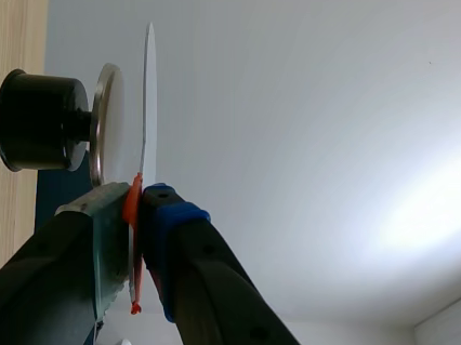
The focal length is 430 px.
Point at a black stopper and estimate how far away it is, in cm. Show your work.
Pixel: (40, 117)
Edges: (42, 76), (42, 169)
Apparent span = 169 - 76 = 93 px
Physical span ≈ 3.5 cm
Distance from the camera = focal length × physical span / apparent span = 430 × 3.5 / 93 = 16.2 cm
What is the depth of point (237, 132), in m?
1.383
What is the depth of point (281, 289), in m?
2.338
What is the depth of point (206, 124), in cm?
136.5
